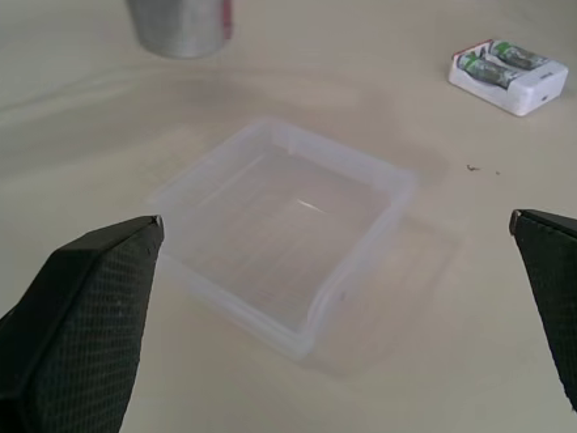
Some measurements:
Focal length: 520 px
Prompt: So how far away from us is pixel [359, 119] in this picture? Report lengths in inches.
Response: 14.5 in

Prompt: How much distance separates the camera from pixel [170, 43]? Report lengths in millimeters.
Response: 277 mm

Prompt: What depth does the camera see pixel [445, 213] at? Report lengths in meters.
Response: 0.294 m

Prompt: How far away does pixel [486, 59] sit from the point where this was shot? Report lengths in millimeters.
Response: 391 mm

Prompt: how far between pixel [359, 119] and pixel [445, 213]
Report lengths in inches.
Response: 4.2 in

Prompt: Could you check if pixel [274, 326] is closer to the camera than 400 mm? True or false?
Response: True

